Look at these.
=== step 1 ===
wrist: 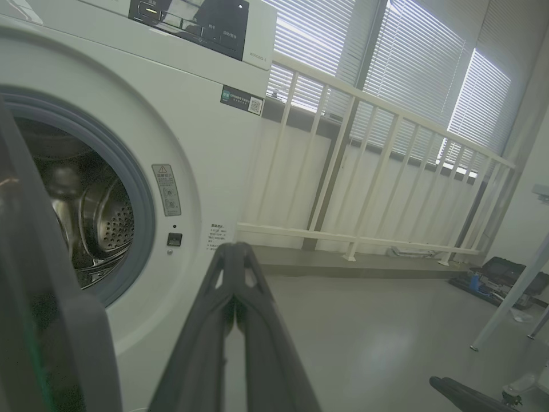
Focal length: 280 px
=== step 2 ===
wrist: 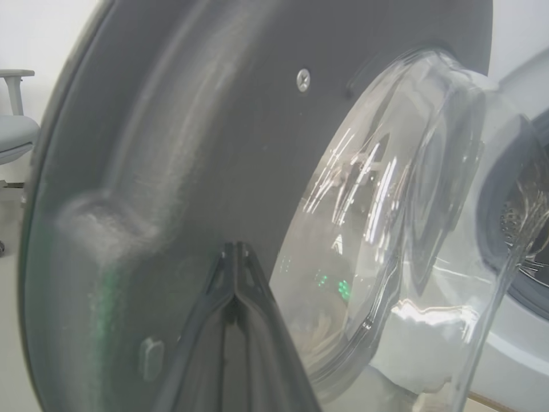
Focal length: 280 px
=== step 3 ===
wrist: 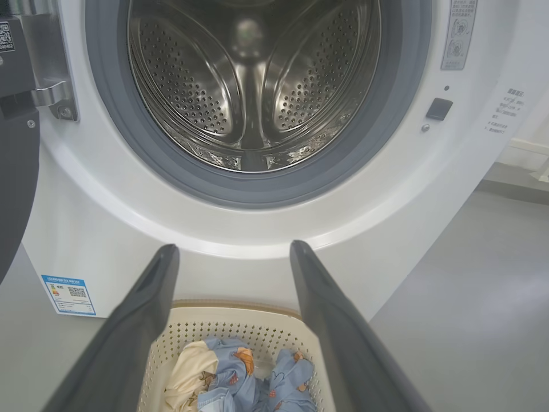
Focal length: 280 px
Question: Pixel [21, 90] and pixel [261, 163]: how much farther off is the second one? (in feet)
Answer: Looks like 0.5 feet.

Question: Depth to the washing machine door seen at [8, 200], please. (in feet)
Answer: About 0.7 feet from the camera.

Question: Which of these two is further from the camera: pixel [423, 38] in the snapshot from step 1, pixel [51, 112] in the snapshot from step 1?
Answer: Pixel [423, 38] in the snapshot from step 1 is deeper.

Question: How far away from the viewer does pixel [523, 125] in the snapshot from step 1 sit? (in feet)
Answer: 7.1 feet, roughly.

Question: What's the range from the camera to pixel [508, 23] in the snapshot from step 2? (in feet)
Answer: It's 1.1 feet away.

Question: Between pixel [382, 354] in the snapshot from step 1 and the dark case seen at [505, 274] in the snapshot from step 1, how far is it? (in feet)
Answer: Somewhere around 5.0 feet.

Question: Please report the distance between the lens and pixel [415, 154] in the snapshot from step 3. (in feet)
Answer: 1.1 feet, roughly.

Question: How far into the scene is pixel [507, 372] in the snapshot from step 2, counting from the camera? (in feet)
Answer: 1.5 feet, roughly.

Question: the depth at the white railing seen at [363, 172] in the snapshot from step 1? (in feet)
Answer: Maybe 5.2 feet.

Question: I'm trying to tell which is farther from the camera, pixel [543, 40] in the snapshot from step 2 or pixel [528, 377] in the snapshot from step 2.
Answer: Pixel [528, 377] in the snapshot from step 2 is deeper.

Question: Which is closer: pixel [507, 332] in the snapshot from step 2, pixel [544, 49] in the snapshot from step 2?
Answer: That would be pixel [544, 49] in the snapshot from step 2.

